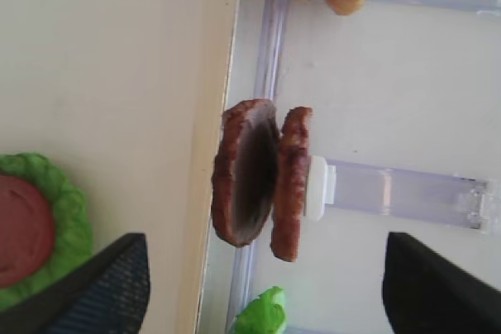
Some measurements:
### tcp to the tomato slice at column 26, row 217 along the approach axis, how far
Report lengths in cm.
14.6 cm

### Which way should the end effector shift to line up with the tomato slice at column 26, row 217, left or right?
Left

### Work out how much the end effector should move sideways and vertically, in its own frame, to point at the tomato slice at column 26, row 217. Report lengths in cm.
Left by 16.4 cm, then down by 6.2 cm

